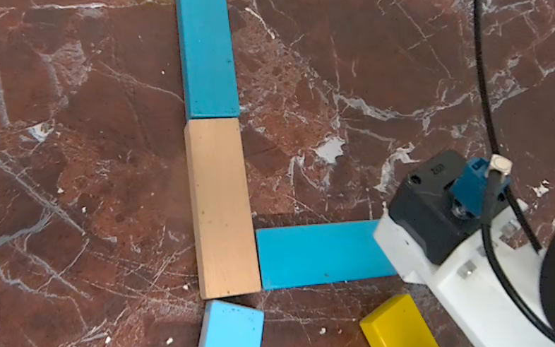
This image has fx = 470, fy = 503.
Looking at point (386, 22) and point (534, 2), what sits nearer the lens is point (386, 22).
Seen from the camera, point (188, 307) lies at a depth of 25.3 centimeters.
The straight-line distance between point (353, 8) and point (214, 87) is 13.2 centimeters.
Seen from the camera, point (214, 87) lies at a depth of 27.1 centimeters.
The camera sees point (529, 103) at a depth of 37.9 centimeters.
